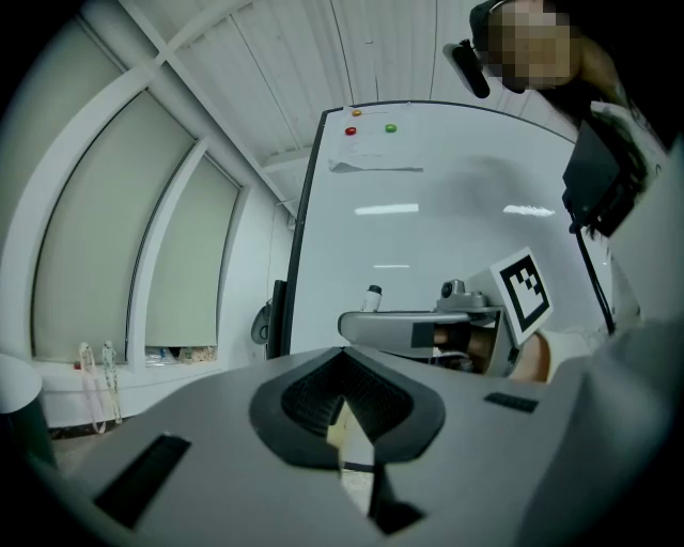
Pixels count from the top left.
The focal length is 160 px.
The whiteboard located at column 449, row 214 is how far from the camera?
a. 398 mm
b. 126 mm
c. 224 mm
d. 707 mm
c.
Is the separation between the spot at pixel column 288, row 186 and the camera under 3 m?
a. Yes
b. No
a.
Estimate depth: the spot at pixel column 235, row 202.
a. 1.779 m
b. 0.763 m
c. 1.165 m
a.
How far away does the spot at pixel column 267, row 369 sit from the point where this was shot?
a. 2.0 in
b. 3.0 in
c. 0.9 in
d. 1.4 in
b.
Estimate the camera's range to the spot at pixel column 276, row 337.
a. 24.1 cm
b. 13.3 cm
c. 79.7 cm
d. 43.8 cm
a.
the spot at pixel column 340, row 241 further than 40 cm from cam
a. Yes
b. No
b.
